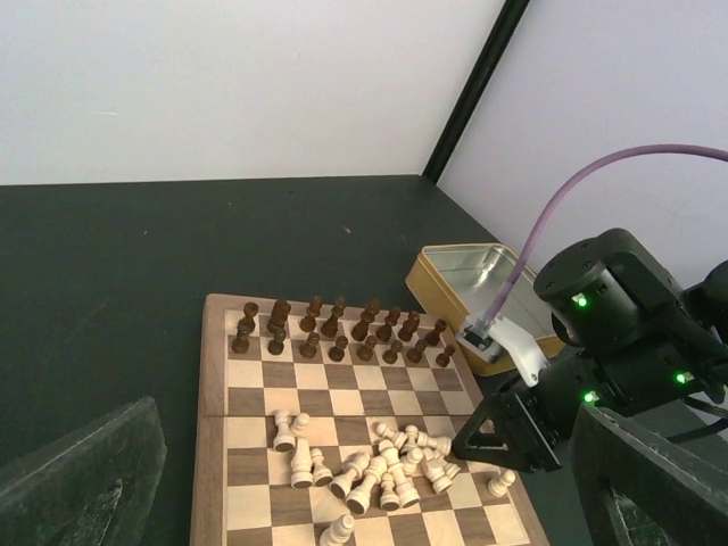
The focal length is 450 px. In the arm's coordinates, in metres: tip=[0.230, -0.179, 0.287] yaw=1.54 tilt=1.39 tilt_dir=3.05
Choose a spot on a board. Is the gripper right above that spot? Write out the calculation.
Board: at (246, 503)
Going straight down, the gripper lands: below the image
Error right in the image ~ 0.000 m
Error up in the image ~ 0.099 m
Image right, in the arm's axes = (cos(yaw), sin(yaw)) = (cos(1.54), sin(1.54)) = (0.031, 1.000)
Image up, in the arm's axes = (-sin(yaw), cos(yaw)) = (-1.000, 0.031)
Move = error right * image right + error up * image up = 0.000 * (0.031, 1.000) + 0.099 * (-1.000, 0.031) = (-0.099, 0.003) m
Goal = tip + move = (0.230, -0.179) + (-0.099, 0.003) = (0.131, -0.176) m
Distance to move = sqrt((-0.099)**2 + 0.003**2) = 0.099 m
Lined up (within 0.02 m)? 0.099 >= 0.02, so no
